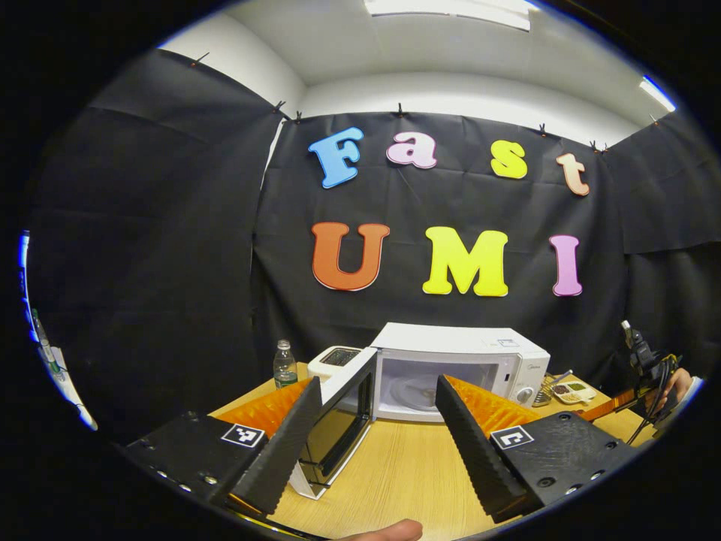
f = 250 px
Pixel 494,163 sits 84.1 cm from the camera.
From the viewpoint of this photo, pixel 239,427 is 6.9 cm away.
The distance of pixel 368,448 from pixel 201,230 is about 89.3 cm.
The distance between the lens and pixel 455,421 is 9.5 cm.
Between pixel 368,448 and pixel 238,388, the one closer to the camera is pixel 368,448.
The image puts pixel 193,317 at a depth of 69.4 cm.
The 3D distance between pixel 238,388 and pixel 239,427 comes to 101.1 cm.
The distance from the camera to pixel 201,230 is 72.2 cm.
